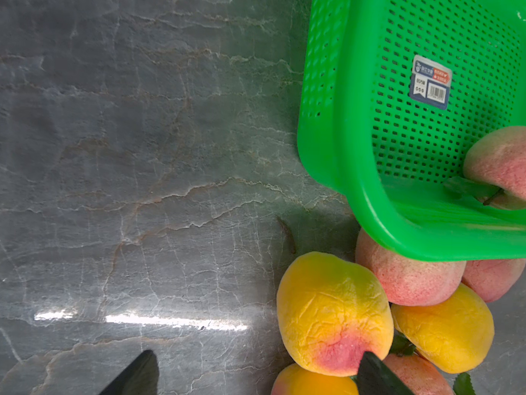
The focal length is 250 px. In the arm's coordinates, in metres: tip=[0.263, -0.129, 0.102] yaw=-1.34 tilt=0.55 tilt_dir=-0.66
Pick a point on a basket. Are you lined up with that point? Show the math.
Basket: at (382, 146)
Going straight down, the gripper lands at: (196, 281)
Offset right in the picture ≈ 0.166 m
Offset up in the picture ≈ 0.095 m
Picture right, in the arm's axes = (cos(yaw), sin(yaw)) = (cos(-1.34), sin(-1.34)) = (0.229, -0.973)
Picture up, in the arm's axes = (-sin(yaw), cos(yaw)) = (0.973, 0.229)
Move = offset right · picture right + offset up · picture up = 0.166 · (0.229, -0.973) + 0.095 · (0.973, 0.229) = (0.130, -0.140) m
Target = tip + move = (0.263, -0.129) + (0.130, -0.140) = (0.393, -0.269) m
Distance to move = √(0.130² + (-0.140)²) = 0.191 m
Lined up (within 0.02 m)? 0.191 ≥ 0.02, so no
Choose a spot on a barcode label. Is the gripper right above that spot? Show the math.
Barcode label: at (435, 93)
Going straight down, the gripper lands at: (196, 281)
Offset right in the picture ≈ 0.227 m
Offset up in the picture ≈ 0.143 m
Picture right, in the arm's axes = (cos(yaw), sin(yaw)) = (cos(-1.34), sin(-1.34)) = (0.229, -0.973)
Picture up, in the arm's axes = (-sin(yaw), cos(yaw)) = (0.973, 0.229)
Move = offset right · picture right + offset up · picture up = 0.227 · (0.229, -0.973) + 0.143 · (0.973, 0.229) = (0.191, -0.188) m
Target = tip + move = (0.263, -0.129) + (0.191, -0.188) = (0.454, -0.317) m
Distance to move = √(0.191² + (-0.188)²) = 0.268 m
Lined up (within 0.02 m)? 0.268 ≥ 0.02, so no
